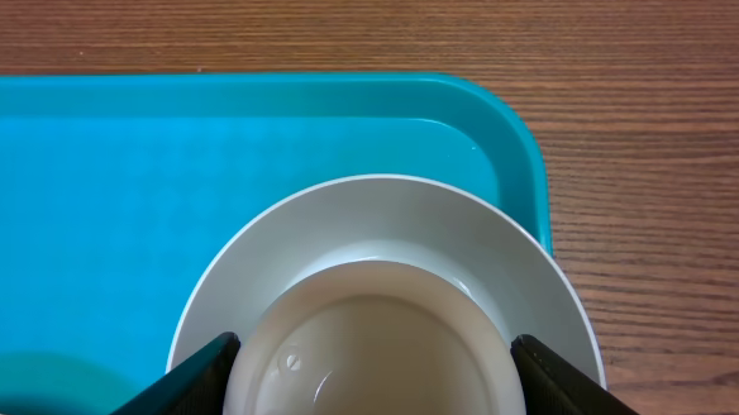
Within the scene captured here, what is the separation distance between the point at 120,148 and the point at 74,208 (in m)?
0.034

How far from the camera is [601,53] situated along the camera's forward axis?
7.48 inches

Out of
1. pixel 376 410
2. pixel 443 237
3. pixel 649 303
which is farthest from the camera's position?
pixel 649 303

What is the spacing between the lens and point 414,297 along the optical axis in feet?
0.245

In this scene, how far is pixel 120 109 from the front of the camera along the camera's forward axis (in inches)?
7.69

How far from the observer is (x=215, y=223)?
0.586ft

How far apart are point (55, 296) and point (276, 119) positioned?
0.122 m

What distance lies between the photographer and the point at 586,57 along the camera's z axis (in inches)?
7.48

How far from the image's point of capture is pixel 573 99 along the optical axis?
18.5 centimetres

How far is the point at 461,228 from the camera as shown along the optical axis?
0.429ft

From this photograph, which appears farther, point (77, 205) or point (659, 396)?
point (77, 205)

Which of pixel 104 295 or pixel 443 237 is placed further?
pixel 104 295

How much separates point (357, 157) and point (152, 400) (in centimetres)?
13.1

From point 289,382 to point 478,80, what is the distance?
16.3 cm

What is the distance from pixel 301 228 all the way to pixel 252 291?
0.087 ft

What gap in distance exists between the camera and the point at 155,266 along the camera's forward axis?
0.176m

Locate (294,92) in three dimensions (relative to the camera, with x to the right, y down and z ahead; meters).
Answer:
(-0.033, -0.051, 0.182)

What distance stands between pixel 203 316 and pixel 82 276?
94 mm

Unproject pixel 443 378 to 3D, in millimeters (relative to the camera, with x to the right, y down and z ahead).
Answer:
(13, 30, 71)

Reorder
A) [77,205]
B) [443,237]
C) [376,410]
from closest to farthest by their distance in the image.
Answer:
1. [376,410]
2. [443,237]
3. [77,205]

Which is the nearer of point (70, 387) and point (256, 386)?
point (256, 386)

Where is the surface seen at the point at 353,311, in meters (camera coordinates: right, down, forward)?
(-0.003, 0.019, 0.075)

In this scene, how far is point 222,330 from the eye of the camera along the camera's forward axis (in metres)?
0.128
